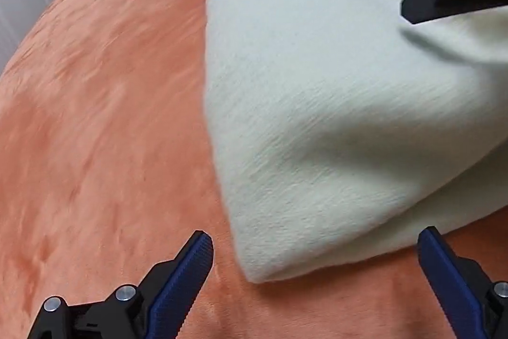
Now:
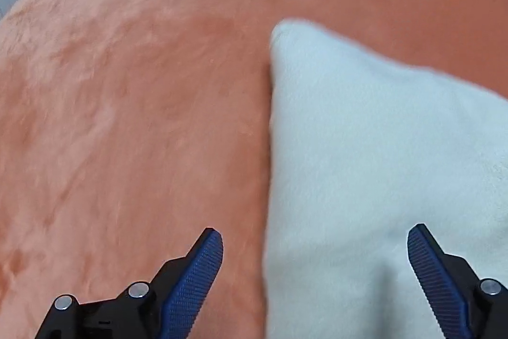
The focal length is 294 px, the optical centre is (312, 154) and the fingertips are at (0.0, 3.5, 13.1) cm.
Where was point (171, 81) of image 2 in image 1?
[171, 46]
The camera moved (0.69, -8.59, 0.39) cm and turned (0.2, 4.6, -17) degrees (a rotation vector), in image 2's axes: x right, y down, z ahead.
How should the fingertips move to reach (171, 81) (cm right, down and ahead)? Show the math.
In image 1: (171, 46)
Lens distortion: too large to triangulate
Depth ~ 25.9 cm
Right of the camera ~ -13.9 cm
Down from the camera ~ -7.2 cm
Offset = (right, down, depth) - fingertips = (-13.9, -7.2, 25.9) - (0.0, 3.5, 13.1) = (-13.9, -10.7, 12.8) cm
Between the fingers? no
